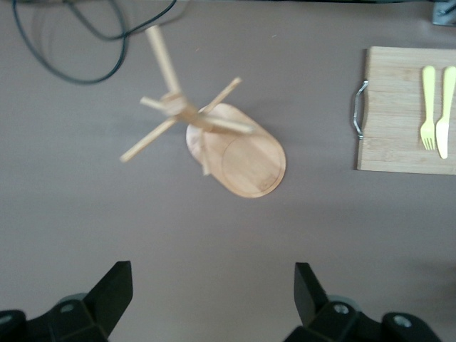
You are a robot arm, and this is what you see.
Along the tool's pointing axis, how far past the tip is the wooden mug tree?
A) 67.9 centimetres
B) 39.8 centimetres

B

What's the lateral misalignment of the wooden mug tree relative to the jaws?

2.0 centimetres to the right

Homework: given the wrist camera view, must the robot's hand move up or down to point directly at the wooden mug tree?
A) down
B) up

B

